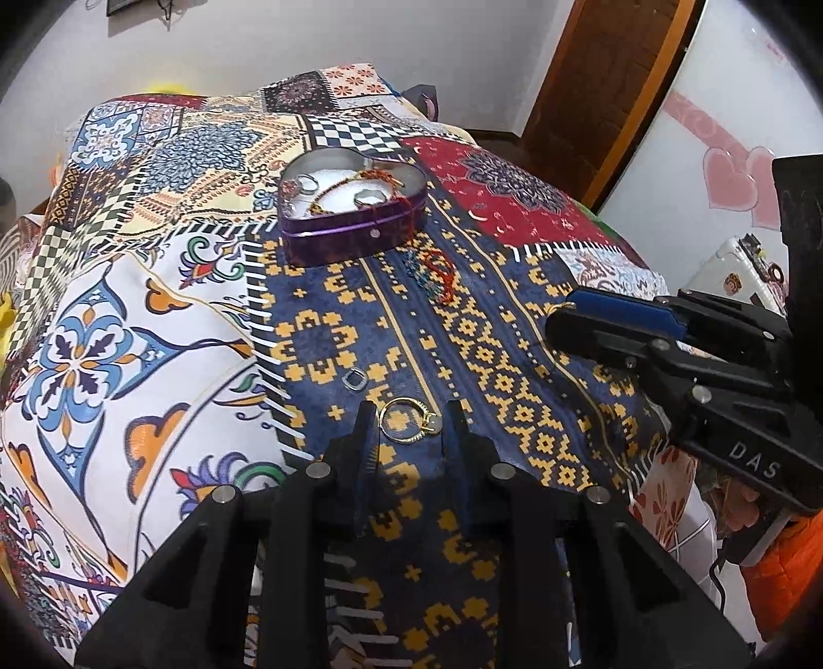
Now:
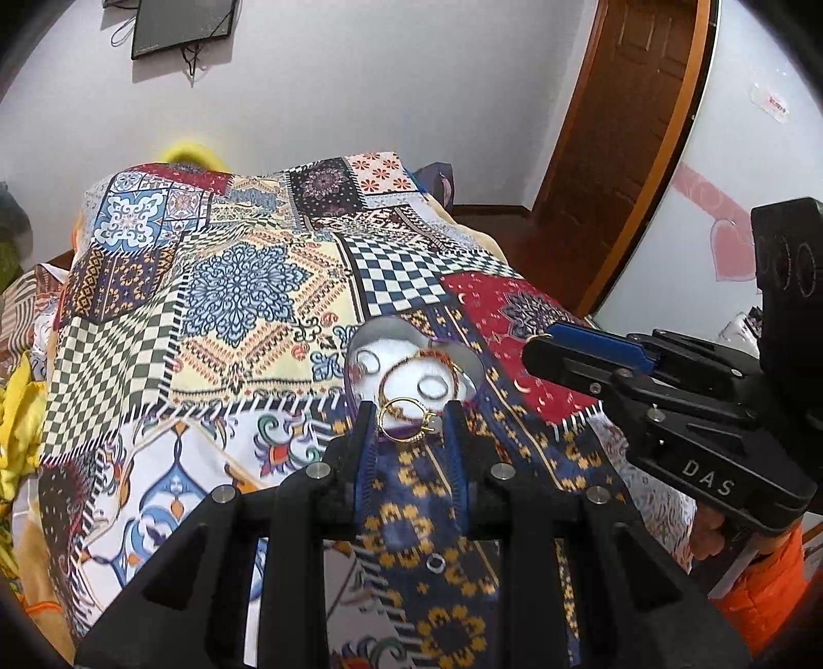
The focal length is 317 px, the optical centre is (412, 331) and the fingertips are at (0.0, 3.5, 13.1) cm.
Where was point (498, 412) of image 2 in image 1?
[447, 232]
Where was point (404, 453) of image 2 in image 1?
[334, 264]
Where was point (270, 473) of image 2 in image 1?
[190, 285]
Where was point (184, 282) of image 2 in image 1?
[148, 160]
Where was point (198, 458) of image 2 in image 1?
[124, 277]
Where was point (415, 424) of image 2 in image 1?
[341, 215]
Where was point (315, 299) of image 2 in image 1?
[266, 152]
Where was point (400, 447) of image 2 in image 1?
[331, 258]
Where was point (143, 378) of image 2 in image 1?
[95, 232]
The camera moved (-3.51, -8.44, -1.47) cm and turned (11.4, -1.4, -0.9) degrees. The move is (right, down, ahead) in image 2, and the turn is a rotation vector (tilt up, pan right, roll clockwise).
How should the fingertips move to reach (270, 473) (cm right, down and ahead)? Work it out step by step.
In image 1: (190, 285)
Lens distortion: too large to triangulate
Depth ~ 16.4 cm
Right of the camera ~ -8.6 cm
Down from the camera ~ 8.5 cm
Offset = (right, down, depth) - fingertips = (-8.6, 8.5, 16.4) - (0.0, 3.5, 13.1) = (-8.6, 5.0, 3.3) cm
Between the fingers? no
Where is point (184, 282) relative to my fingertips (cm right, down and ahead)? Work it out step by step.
In image 1: (148, 160)
Lens distortion: too large to triangulate
Depth ~ 24.7 cm
Right of the camera ~ -22.2 cm
Down from the camera ~ -4.8 cm
Offset = (right, down, depth) - fingertips = (-22.2, -4.8, 24.7) - (0.0, 3.5, 13.1) = (-22.2, -8.3, 11.6) cm
Between the fingers? no
